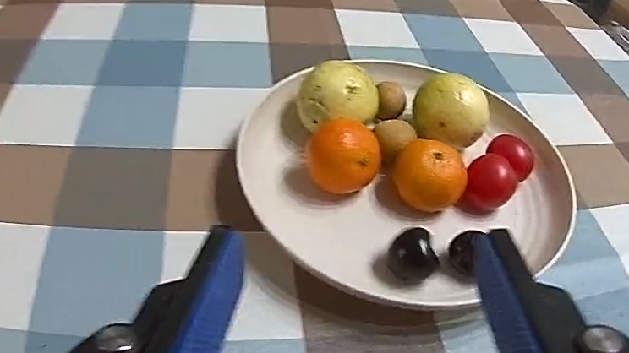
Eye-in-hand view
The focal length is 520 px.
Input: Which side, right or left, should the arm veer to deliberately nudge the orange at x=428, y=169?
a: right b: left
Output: a
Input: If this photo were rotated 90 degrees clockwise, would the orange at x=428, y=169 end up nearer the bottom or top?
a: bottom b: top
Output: a
